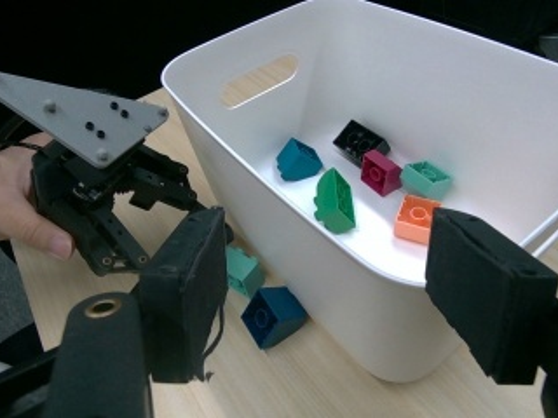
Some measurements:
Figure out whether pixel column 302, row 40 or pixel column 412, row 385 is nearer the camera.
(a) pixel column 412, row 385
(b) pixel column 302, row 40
(a) pixel column 412, row 385
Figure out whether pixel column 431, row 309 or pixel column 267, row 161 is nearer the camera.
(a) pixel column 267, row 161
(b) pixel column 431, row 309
(b) pixel column 431, row 309
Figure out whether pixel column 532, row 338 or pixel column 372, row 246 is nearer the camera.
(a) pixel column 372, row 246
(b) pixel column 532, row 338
(b) pixel column 532, row 338
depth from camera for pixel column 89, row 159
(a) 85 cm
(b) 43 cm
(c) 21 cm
(c) 21 cm
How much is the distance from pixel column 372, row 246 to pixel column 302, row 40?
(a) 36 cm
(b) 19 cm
(b) 19 cm
